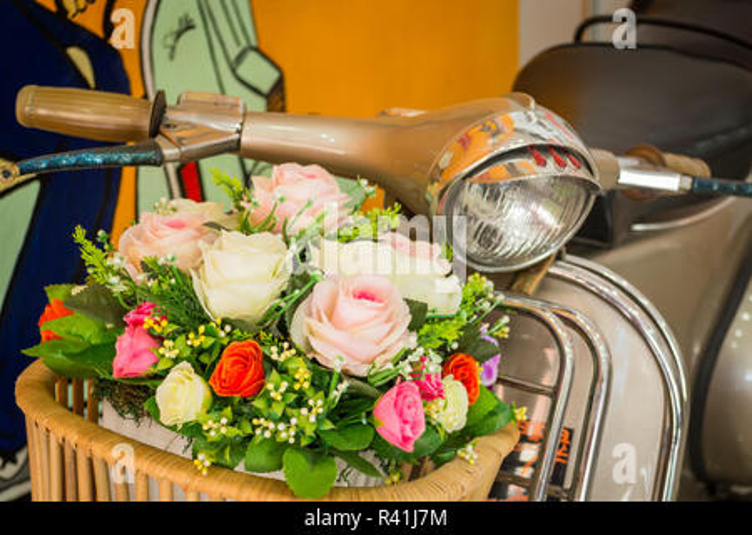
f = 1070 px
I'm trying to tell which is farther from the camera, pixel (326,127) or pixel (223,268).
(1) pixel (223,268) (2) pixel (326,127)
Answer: (2)
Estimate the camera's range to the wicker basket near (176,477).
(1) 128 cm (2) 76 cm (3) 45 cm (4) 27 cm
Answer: (2)
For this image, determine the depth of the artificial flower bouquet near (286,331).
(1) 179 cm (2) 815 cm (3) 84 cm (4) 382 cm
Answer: (3)
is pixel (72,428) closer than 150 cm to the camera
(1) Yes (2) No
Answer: (1)
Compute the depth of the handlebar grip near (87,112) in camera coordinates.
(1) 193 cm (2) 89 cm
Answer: (2)
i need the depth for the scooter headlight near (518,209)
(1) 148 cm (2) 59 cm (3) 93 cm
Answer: (3)
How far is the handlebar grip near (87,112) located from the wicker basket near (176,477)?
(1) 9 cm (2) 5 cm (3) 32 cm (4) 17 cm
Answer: (3)
